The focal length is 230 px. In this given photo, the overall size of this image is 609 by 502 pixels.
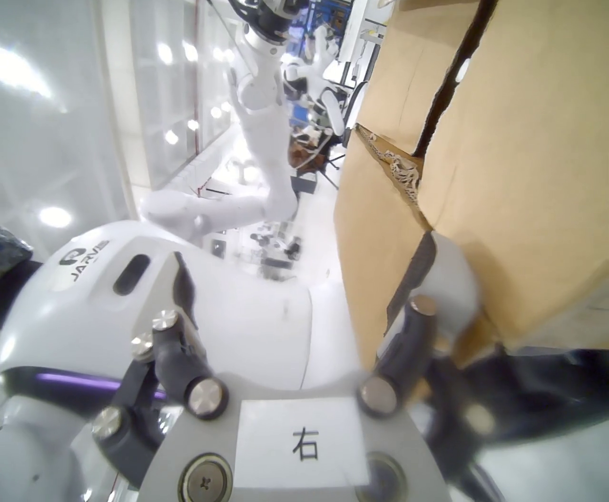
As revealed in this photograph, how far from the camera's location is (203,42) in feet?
16.740

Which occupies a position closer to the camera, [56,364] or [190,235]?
[56,364]

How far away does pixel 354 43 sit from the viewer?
186.6cm

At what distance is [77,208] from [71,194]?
0.339m

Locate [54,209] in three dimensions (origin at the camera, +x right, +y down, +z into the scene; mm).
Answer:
(-4223, -599, 3729)

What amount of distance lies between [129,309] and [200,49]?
7.113 meters

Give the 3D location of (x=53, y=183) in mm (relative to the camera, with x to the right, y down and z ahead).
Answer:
(-4090, -1018, 3584)

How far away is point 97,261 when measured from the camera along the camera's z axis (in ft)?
0.942

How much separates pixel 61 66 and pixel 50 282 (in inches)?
203.10

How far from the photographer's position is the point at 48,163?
3.401m

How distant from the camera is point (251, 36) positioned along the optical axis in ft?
1.141

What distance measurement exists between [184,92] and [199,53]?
3.251 feet

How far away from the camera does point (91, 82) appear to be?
3.747 meters

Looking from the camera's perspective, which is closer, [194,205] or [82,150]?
[194,205]

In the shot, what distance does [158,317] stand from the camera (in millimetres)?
85

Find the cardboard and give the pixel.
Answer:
(500, 167)

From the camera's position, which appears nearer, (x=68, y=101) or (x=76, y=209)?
(x=68, y=101)

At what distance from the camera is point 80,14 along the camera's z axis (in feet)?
9.991
